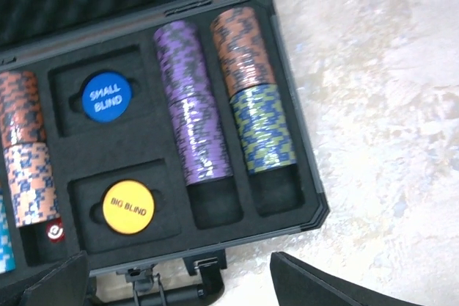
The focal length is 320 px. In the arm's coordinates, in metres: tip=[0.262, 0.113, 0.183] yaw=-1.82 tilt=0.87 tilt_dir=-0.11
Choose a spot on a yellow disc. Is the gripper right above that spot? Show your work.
Yellow disc: pixel (127, 199)
Spot straight below the gripper: (204, 240)
Gap right in the image ≈ -0.071 m
Gap up in the image ≈ 0.037 m
Image right, in the arm's axes = (cos(yaw), sin(yaw)) = (cos(-1.82), sin(-1.82)) = (-0.247, -0.969)
Image up, in the arm's axes = (-sin(yaw), cos(yaw)) = (0.969, -0.247)
Move = gap right × image right + gap up × image up = -0.071 × (-0.247, -0.969) + 0.037 × (0.969, -0.247) = (0.053, 0.060) m
Goal = tip + move = (0.262, 0.113) + (0.053, 0.060) = (0.315, 0.173) m
Distance to move = √(0.053² + 0.060²) = 0.080 m
Lined up (within 0.02 m)? 0.080 ≥ 0.02, so no
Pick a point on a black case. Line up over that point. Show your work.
Black case: pixel (65, 39)
Spot straight below the gripper: (204, 240)
Gap right in the image ≈ -0.124 m
Gap up in the image ≈ 0.183 m
Image right, in the arm's axes = (cos(yaw), sin(yaw)) = (cos(-1.82), sin(-1.82)) = (-0.247, -0.969)
Image up, in the arm's axes = (-sin(yaw), cos(yaw)) = (0.969, -0.247)
Move = gap right × image right + gap up × image up = -0.124 × (-0.247, -0.969) + 0.183 × (0.969, -0.247) = (0.208, 0.075) m
Goal = tip + move = (0.262, 0.113) + (0.208, 0.075) = (0.470, 0.188) m
Distance to move = √(0.208² + 0.075²) = 0.221 m
Lined up already (within 0.02 m)? 0.221 ≥ 0.02, so no
